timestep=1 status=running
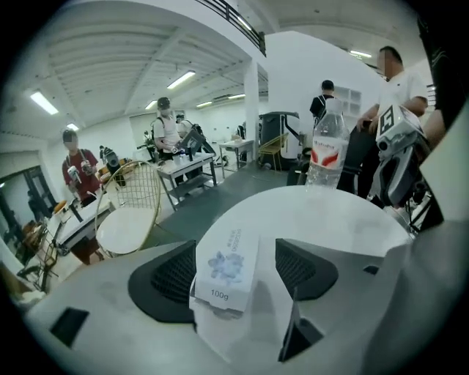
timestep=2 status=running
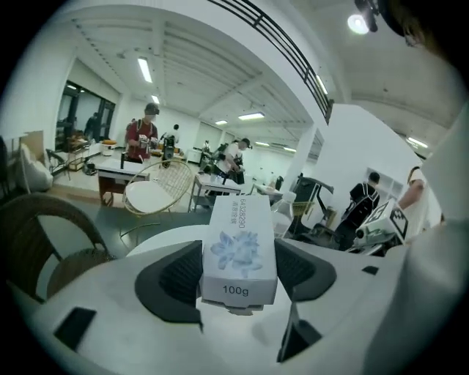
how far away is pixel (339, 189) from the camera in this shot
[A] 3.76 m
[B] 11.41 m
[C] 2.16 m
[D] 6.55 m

[C] 2.16 m

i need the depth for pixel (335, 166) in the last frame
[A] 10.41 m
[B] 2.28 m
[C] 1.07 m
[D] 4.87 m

[B] 2.28 m

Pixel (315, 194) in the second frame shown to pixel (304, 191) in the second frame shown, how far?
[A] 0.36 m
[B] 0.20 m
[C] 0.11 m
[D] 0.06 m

[B] 0.20 m

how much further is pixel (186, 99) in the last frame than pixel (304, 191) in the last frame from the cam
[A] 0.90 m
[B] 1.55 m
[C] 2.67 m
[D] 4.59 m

[B] 1.55 m

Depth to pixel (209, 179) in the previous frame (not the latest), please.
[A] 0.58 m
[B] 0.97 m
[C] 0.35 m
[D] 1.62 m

[D] 1.62 m

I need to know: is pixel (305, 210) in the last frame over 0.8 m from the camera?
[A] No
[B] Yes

[B] Yes

